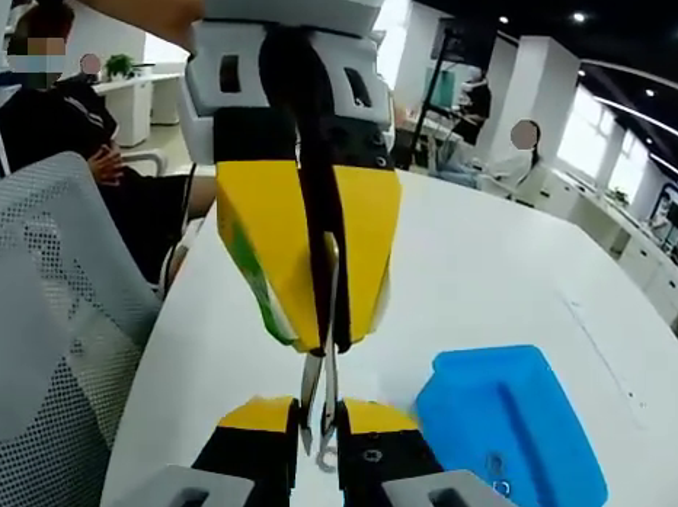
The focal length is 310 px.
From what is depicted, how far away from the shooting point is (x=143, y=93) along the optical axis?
7.872ft

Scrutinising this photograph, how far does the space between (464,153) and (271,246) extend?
2.579 m

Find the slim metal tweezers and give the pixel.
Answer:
[330, 392]

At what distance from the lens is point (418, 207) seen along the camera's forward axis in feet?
1.902

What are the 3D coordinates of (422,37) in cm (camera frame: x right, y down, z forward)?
(118.9, -297.1, 334.3)

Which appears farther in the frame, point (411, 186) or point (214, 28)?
point (411, 186)

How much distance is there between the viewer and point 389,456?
0.224 ft

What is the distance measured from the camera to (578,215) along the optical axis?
7.631 ft

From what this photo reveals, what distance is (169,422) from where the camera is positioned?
16.1 cm

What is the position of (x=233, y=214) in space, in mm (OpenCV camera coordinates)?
(-27, -10, 74)

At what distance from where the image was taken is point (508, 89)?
141.28 inches

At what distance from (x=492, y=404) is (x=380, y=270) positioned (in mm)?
238

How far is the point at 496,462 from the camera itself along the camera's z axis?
0.179 meters

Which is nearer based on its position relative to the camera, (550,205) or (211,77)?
(211,77)

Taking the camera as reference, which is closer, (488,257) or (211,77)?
(211,77)

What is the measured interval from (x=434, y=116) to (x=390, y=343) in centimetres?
221.2

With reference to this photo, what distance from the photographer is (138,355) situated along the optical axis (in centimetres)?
22.1

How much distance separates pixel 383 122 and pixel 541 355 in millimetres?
250
